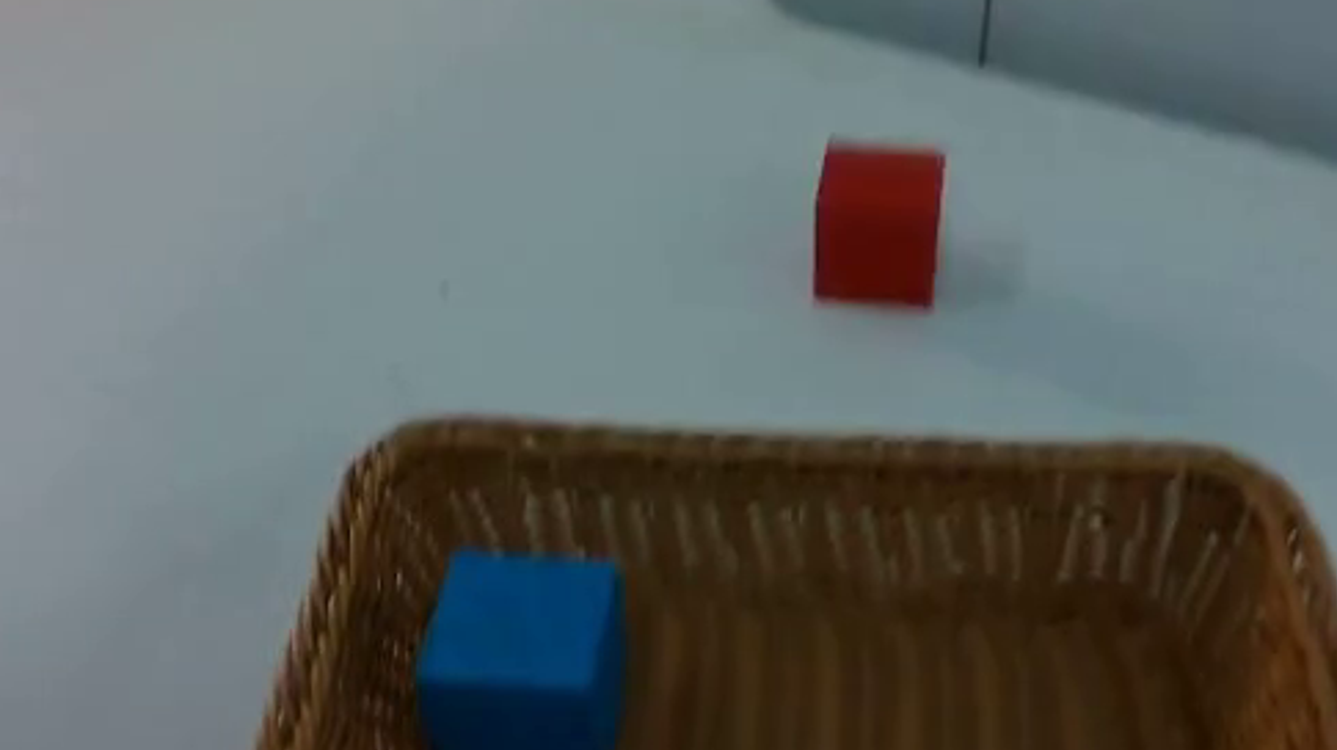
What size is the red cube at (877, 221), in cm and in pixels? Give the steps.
Actual size ≈ 6.3 cm
Opposite edges: (870, 303), (884, 146)
Apparent size = √((884 − 870)² + (303 − 146)²) = 158 px
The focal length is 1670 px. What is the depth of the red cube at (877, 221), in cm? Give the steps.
Depth = focal length × actual size / apparent size = 1670 × 6.3 / 158 = 66.6 cm
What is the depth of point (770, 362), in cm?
66.7
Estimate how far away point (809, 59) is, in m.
0.847
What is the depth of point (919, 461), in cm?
52.8
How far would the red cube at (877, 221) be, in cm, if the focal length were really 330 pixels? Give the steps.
Depth = focal length × actual size / apparent size = 330 × 6.3 / 158 = 13.2 cm
